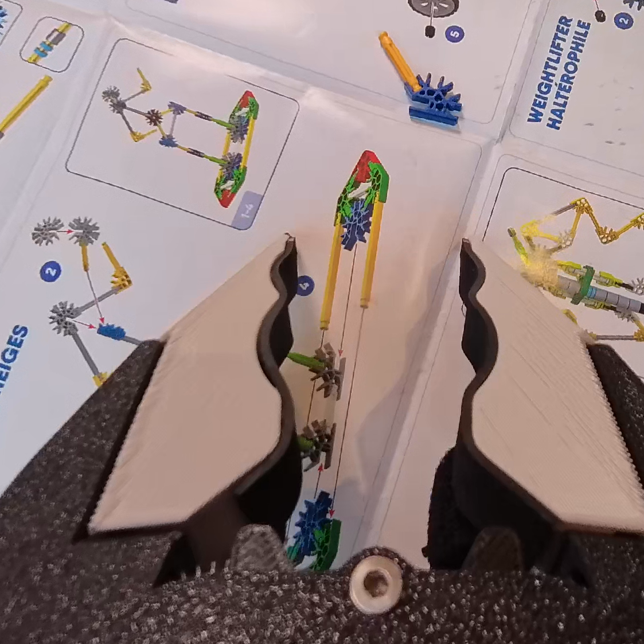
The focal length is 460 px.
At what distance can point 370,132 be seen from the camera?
15.5 centimetres

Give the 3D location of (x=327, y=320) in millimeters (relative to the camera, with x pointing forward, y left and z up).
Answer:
(151, -3, 1)

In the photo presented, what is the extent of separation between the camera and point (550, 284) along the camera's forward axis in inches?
5.62

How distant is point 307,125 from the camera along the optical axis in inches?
6.22

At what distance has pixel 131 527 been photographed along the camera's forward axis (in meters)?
0.068

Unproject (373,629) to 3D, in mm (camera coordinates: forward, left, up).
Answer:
(51, -6, -32)

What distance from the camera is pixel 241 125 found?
0.161m

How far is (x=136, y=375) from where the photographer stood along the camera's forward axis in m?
0.091

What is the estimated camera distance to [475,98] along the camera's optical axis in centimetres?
15.2

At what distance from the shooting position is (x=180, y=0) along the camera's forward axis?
6.61 inches

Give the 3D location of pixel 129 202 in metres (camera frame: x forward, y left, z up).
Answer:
(0.162, 0.062, 0.041)

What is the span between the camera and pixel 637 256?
14.0 centimetres
